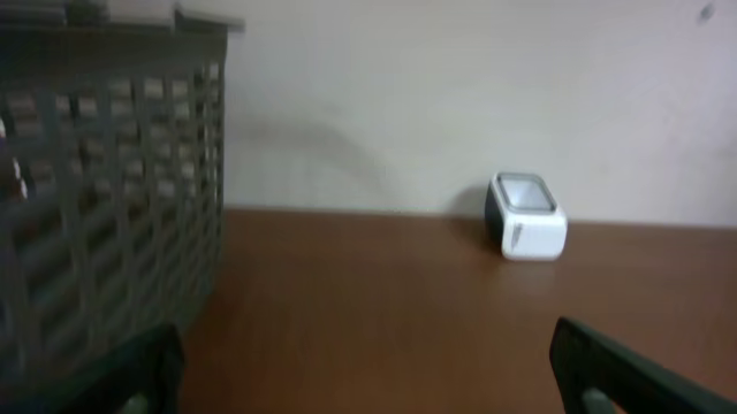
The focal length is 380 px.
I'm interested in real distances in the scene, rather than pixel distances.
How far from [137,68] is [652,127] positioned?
712 mm

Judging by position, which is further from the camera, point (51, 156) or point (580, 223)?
point (580, 223)

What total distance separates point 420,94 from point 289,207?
0.952 feet

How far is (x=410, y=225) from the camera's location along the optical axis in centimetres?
61.5

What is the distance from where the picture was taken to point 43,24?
151mm

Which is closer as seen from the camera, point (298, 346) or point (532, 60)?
point (298, 346)

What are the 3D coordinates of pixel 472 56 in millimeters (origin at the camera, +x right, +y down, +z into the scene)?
(154, -229, 558)

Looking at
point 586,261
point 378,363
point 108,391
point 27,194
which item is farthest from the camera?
point 586,261

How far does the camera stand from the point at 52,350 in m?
0.18

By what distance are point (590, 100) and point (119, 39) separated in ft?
2.05

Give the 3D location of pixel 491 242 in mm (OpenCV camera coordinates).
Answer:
(188, 50, 580)

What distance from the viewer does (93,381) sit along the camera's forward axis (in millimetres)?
66

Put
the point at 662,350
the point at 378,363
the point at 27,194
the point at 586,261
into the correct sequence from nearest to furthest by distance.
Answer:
1. the point at 27,194
2. the point at 378,363
3. the point at 662,350
4. the point at 586,261

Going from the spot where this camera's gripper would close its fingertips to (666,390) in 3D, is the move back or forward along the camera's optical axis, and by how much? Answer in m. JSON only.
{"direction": "back", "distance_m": 0.035}

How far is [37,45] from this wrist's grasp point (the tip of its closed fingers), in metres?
0.17

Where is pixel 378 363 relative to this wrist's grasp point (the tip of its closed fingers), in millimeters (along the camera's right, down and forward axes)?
(9, 110, 252)

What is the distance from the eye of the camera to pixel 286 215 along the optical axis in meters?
0.63

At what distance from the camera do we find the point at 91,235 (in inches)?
7.69

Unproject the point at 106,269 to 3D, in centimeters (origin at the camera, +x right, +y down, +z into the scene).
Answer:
(-15.1, 3.5, 21.3)

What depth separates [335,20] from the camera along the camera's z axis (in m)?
0.54

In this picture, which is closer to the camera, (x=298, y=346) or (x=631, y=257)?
(x=298, y=346)

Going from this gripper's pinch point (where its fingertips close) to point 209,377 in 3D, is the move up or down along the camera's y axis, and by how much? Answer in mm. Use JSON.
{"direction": "down", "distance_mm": 113}

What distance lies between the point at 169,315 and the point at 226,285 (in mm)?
128

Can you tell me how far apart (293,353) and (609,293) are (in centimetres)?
39.7

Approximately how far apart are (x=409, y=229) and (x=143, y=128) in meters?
0.44

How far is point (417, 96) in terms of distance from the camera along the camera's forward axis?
0.58 meters

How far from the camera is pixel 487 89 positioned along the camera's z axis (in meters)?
0.58
